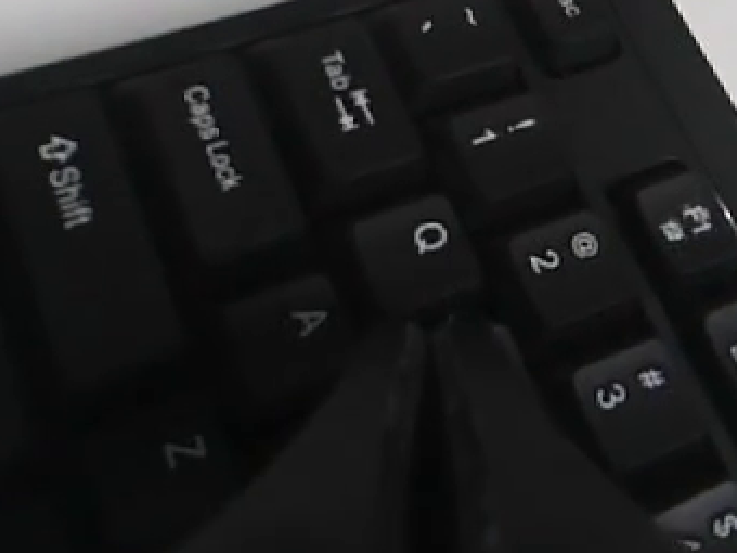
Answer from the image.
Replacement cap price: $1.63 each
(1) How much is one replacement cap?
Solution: $1.63
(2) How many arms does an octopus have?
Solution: An octopus has eight arms.
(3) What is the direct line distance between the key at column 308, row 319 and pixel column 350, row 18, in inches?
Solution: 1.7 in
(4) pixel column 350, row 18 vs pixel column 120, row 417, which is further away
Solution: pixel column 350, row 18
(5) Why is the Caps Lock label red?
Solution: It isn't red; it's white or light grey.
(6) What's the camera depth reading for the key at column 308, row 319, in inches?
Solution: 5.3 in
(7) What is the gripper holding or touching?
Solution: Its dark fingertips are at the edge of the Q key and may be touching it, but it doesn't seem to be holding anything.
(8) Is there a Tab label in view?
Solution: Yes, there is.
